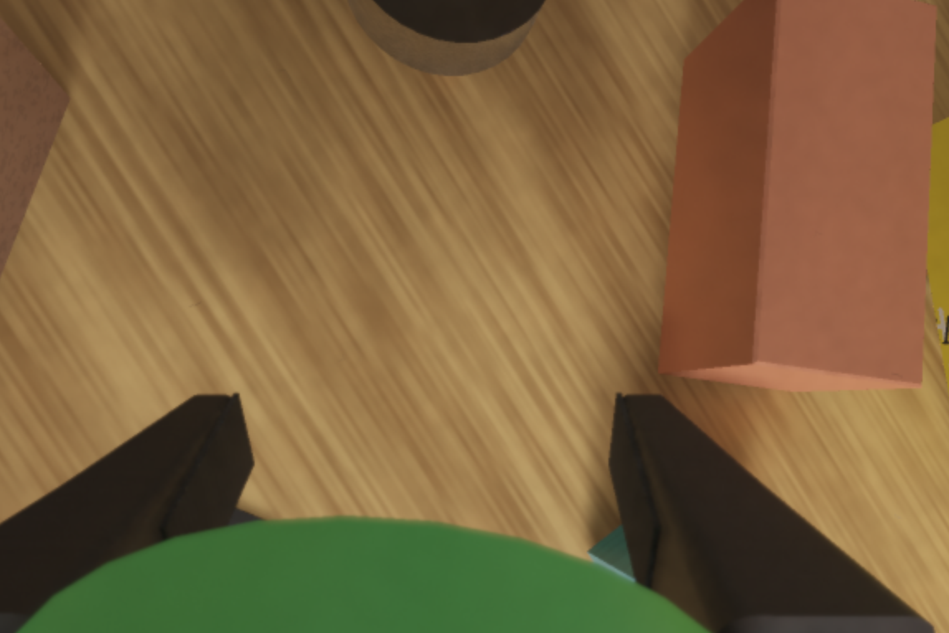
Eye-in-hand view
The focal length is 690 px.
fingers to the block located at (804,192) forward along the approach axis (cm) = 3.5
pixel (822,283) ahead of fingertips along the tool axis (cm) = 2.5
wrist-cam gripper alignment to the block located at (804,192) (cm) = 6.9 right, 2.9 up
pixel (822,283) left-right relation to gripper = right
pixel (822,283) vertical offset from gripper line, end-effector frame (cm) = 1.5 up
